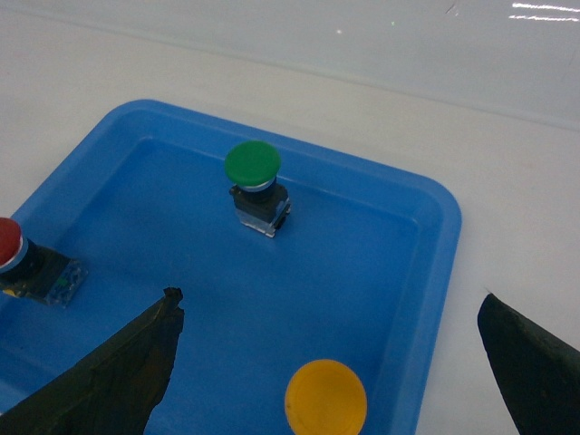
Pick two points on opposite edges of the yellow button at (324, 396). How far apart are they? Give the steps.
Real size ≈ 3.8 cm
Endpoints: (285, 396), (366, 396)
Apparent size = 366 - 285 = 81 px
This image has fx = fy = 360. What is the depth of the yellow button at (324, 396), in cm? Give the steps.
Distance = focal length * real size / apparent size = 360 * 3.8 / 81 = 16.9 cm
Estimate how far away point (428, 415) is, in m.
0.23
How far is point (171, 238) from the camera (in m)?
0.31
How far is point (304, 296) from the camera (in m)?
0.28
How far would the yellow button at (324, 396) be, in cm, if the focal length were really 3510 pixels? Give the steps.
Distance = focal length * real size / apparent size = 3510 * 3.8 / 81 = 164.7 cm
